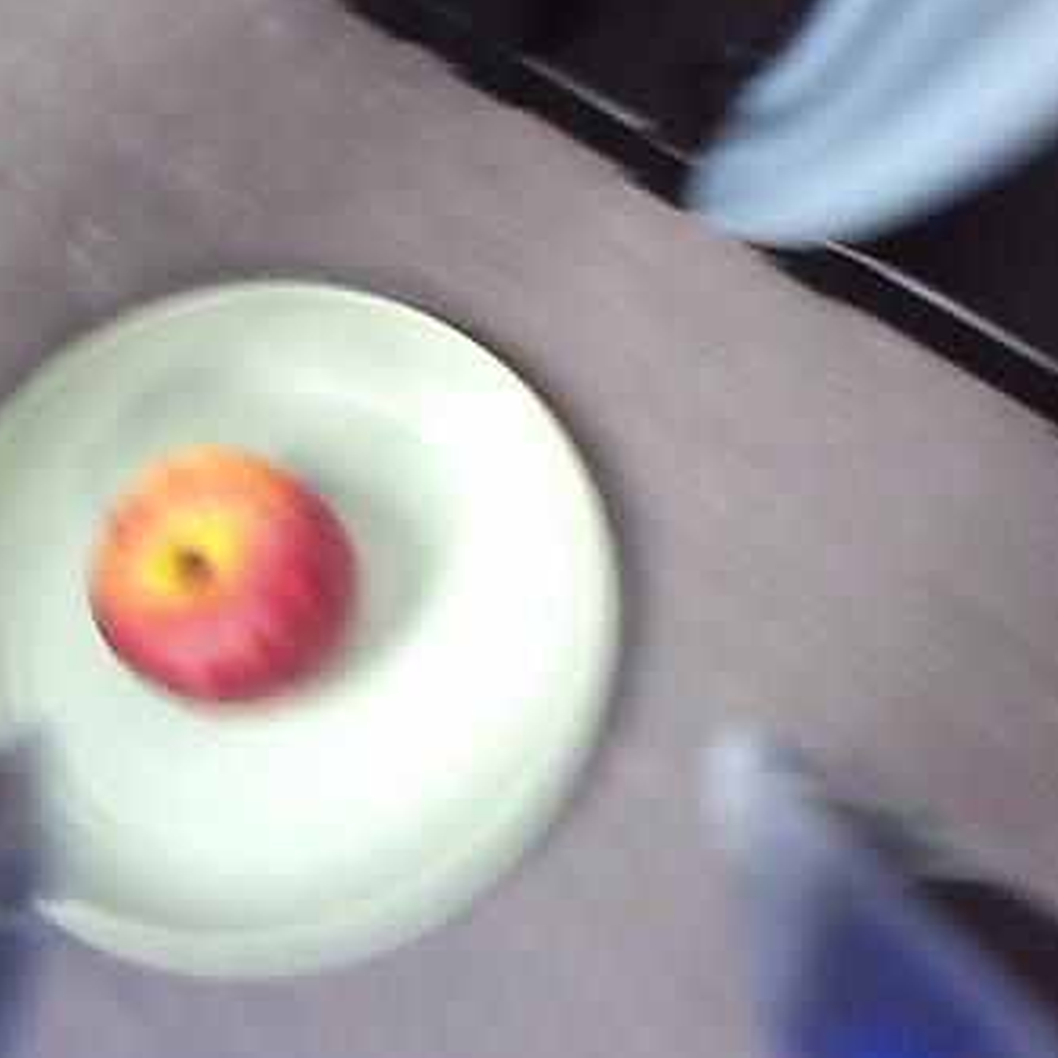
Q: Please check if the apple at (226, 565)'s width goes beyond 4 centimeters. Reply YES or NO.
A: YES
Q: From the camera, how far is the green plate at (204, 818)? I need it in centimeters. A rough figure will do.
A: 41
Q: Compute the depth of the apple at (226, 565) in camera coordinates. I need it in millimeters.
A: 364
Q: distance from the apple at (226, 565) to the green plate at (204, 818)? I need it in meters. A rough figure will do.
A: 0.09
